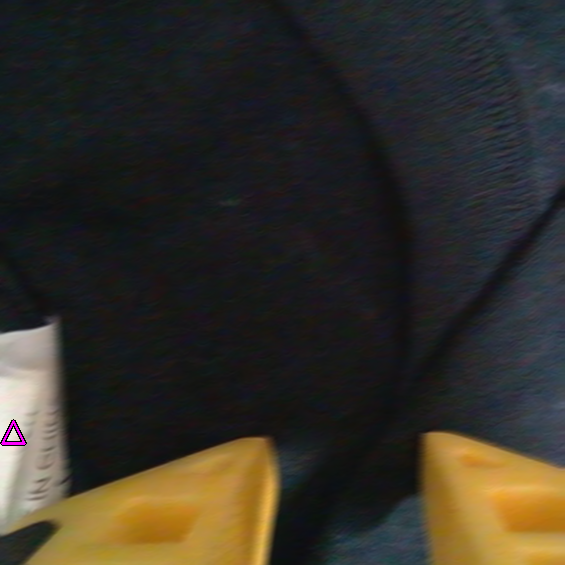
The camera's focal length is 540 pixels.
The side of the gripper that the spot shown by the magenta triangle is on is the left.
